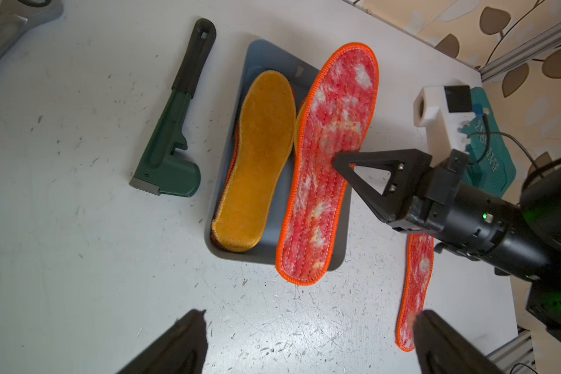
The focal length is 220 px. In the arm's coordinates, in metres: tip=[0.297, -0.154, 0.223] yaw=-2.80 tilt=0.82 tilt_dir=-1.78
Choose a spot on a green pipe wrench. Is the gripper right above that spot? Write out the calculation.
Green pipe wrench: at (165, 174)
Where the gripper would land: (230, 271)
Error right in the picture ~ -0.079 m
Error up in the picture ~ 0.101 m
Picture right, in the arm's axes = (cos(yaw), sin(yaw)) = (cos(-2.80), sin(-2.80)) = (-0.942, -0.335)
Picture up, in the arm's axes = (-sin(yaw), cos(yaw)) = (0.335, -0.942)
Move = error right * picture right + error up * picture up = -0.079 * (-0.942, -0.335) + 0.101 * (0.335, -0.942) = (0.108, -0.069) m
Target = tip + move = (0.297, -0.154) + (0.108, -0.069) = (0.405, -0.223) m
Distance to move = sqrt(0.108**2 + (-0.069)**2) = 0.128 m
Lined up (within 0.02 m)? 0.128 >= 0.02, so no
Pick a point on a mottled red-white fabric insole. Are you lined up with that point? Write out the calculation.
Mottled red-white fabric insole: at (338, 112)
Where the gripper would land: (230, 271)
Error right in the picture ~ 0.078 m
Error up in the picture ~ 0.160 m
Picture right, in the arm's axes = (cos(yaw), sin(yaw)) = (cos(-2.80), sin(-2.80)) = (-0.942, -0.335)
Picture up, in the arm's axes = (-sin(yaw), cos(yaw)) = (0.335, -0.942)
Move = error right * picture right + error up * picture up = 0.078 * (-0.942, -0.335) + 0.160 * (0.335, -0.942) = (-0.020, -0.177) m
Target = tip + move = (0.297, -0.154) + (-0.020, -0.177) = (0.277, -0.331) m
Distance to move = sqrt((-0.020)**2 + (-0.177)**2) = 0.178 m
Lined up (within 0.02 m)? 0.178 >= 0.02, so no
